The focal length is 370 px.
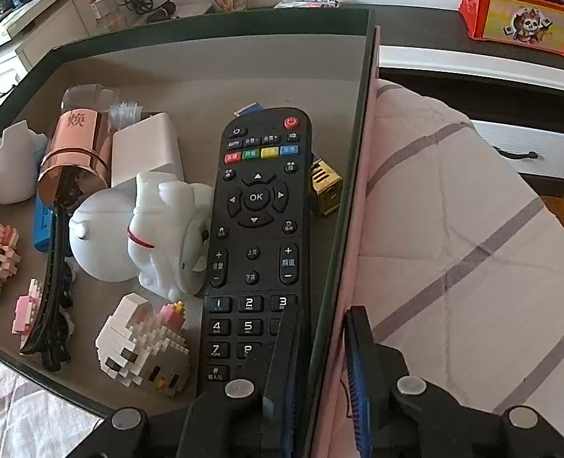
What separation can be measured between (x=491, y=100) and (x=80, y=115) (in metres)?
0.90

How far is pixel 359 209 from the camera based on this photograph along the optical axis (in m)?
0.14

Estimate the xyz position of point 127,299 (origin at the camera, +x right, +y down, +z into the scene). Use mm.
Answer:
(-55, 25, 122)

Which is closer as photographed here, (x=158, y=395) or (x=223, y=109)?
(x=158, y=395)

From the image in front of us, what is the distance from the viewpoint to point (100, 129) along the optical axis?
0.655 ft

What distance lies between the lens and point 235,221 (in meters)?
0.15

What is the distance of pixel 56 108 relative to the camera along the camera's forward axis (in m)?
0.27

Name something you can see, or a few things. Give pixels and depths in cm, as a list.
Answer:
- box wall [350, 199]: 11.5 cm

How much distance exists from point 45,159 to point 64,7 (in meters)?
0.98

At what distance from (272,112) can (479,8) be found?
87.6cm

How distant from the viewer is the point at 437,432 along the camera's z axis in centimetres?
5.8

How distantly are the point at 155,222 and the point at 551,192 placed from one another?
119.7 cm

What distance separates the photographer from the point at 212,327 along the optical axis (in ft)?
0.44

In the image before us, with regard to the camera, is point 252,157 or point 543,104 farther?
point 543,104

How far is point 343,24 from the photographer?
20.2 cm

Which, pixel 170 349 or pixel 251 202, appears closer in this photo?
pixel 170 349

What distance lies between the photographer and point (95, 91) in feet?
0.69

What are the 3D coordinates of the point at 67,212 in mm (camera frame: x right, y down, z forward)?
(-125, -9, 189)
